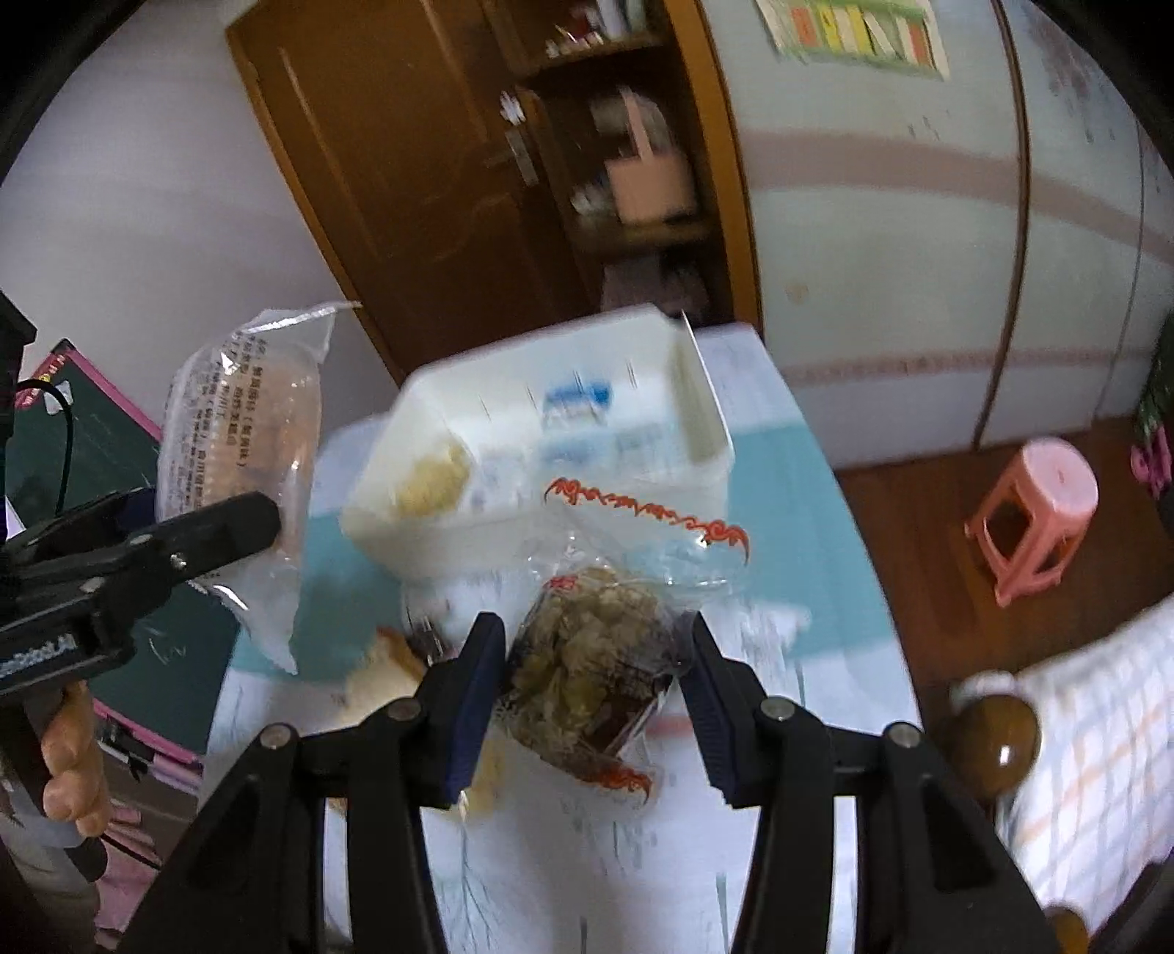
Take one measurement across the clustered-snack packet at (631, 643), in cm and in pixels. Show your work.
True size ≈ 4.2 cm
Edge pixels: (532, 604), (687, 666)
Apparent size = √((687 − 532)² + (666 − 604)²) = 167 px
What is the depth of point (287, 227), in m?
1.036
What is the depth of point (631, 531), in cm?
12.8
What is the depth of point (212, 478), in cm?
10.5
